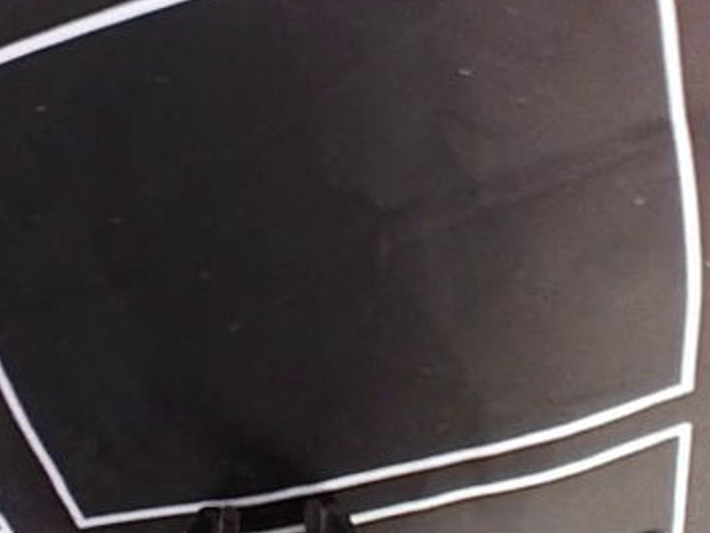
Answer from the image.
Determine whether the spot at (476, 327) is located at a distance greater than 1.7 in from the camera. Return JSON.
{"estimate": true}
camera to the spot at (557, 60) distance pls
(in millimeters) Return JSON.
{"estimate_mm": 71}
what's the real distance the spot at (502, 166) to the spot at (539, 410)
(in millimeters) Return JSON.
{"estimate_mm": 36}
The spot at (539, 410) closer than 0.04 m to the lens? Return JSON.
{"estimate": false}
